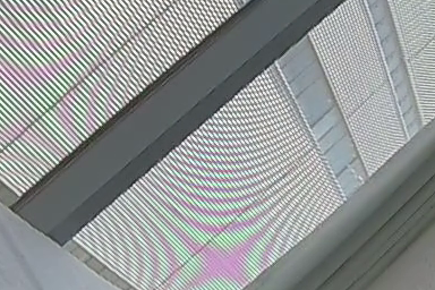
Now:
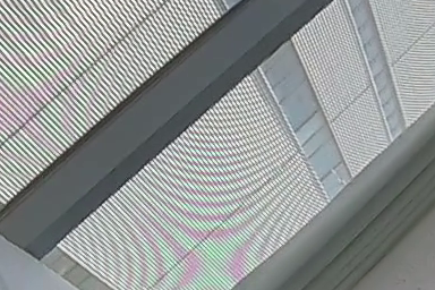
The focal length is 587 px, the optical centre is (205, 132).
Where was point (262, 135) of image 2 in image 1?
[277, 130]
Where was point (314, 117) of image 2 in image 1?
[330, 112]
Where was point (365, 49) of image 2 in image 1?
[382, 44]
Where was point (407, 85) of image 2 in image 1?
[424, 81]
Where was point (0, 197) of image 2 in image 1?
[15, 189]
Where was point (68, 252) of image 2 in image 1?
[83, 244]
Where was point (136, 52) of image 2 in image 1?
[156, 43]
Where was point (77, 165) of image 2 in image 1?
[97, 157]
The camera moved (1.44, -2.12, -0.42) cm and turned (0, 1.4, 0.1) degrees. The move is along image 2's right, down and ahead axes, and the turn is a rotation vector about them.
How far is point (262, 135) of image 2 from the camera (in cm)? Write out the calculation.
Match in image 1: (277, 130)
Lens distortion: small
Corrected for the turn = (277, 130) rotated by (0, -1.4, -0.1) degrees = (262, 130)
Disparity in y = 130 - 135 = -5 px, too small to triangulate
Depth: about 174.2 cm
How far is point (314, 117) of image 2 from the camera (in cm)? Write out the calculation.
Match in image 1: (330, 112)
Lens distortion: small
Corrected for the turn = (330, 112) rotated by (0, -1.4, -0.1) degrees = (315, 112)
Disparity in y = 112 - 117 = -5 px, too small to triangulate
Depth: about 184.5 cm
